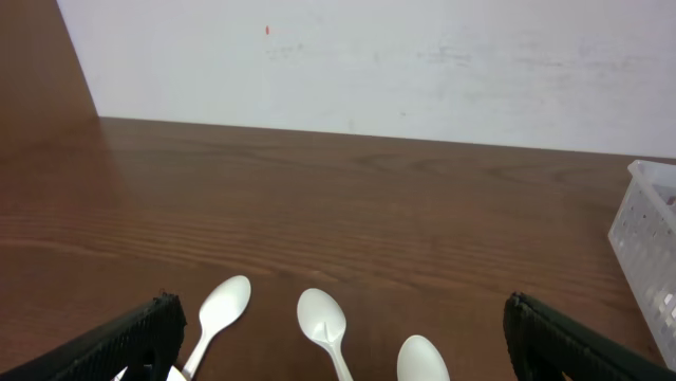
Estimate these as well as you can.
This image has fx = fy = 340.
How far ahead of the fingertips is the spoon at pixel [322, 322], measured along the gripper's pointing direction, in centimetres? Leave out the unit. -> 13.1
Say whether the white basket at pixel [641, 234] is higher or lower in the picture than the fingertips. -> higher
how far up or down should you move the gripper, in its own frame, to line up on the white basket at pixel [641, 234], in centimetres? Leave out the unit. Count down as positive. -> 10.3
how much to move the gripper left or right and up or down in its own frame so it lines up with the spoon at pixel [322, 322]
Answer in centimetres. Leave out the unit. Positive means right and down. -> [-1.4, 14.4]
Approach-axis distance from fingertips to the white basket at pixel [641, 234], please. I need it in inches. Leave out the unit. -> 7.8
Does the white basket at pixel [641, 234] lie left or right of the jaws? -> right
